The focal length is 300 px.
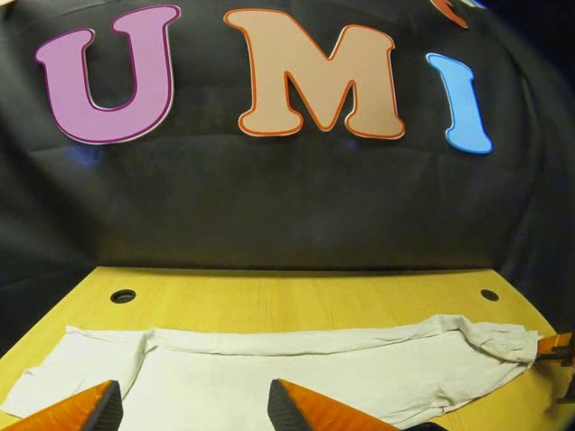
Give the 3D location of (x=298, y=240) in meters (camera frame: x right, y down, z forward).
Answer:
(0.023, 0.056, 0.583)

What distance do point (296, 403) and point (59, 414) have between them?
0.346 feet

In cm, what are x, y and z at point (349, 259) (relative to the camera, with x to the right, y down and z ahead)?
(13.7, 10.2, 61.3)

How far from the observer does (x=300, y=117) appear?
485mm

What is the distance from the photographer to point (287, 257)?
59.7 centimetres

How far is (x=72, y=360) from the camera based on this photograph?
284mm

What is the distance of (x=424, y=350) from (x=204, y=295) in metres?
0.423

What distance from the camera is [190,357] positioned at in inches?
13.39

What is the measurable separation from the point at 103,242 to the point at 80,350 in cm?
30.3

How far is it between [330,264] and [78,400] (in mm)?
569

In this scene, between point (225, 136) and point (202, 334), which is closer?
point (202, 334)

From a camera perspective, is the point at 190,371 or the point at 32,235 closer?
the point at 190,371

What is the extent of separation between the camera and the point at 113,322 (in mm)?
406

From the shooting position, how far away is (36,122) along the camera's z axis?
15.74 inches

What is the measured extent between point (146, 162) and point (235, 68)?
0.254 metres

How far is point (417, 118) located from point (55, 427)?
0.658m

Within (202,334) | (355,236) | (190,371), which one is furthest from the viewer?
(355,236)

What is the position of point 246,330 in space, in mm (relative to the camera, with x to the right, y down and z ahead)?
(-59, 209, 429)

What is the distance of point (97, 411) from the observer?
7.2 cm

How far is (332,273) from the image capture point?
0.629m

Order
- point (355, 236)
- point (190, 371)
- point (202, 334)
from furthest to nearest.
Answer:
point (355, 236)
point (202, 334)
point (190, 371)

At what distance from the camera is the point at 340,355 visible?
377 mm
